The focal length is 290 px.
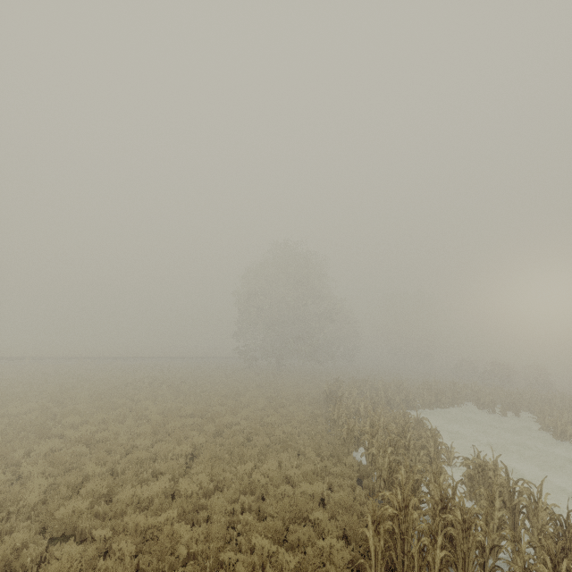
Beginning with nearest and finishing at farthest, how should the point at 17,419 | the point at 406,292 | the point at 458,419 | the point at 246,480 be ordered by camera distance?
the point at 246,480 < the point at 17,419 < the point at 458,419 < the point at 406,292

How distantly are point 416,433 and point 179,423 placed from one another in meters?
10.8

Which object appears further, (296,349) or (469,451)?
(296,349)

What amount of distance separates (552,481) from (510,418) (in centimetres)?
1314

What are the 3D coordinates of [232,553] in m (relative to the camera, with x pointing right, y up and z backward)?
(-1.09, -5.51, -5.88)

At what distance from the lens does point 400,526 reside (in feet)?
19.8

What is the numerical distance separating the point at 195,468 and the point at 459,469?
11.8 m

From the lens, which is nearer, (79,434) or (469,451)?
(79,434)

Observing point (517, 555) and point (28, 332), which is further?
point (28, 332)

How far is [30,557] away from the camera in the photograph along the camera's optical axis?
5.61m

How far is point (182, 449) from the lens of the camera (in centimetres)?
1093

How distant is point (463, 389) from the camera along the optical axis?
26.8 meters

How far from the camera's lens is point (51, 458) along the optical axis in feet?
30.0

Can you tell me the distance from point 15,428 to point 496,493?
1761 cm

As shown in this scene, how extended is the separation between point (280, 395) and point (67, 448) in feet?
45.8

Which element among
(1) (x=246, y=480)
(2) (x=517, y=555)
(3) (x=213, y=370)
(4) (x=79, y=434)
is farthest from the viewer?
(3) (x=213, y=370)

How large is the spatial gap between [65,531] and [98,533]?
114 cm

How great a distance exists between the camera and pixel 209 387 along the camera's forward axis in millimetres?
23203

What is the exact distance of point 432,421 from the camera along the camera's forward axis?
848 inches

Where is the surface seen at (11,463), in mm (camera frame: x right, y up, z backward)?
(-8851, -5714, -9211)
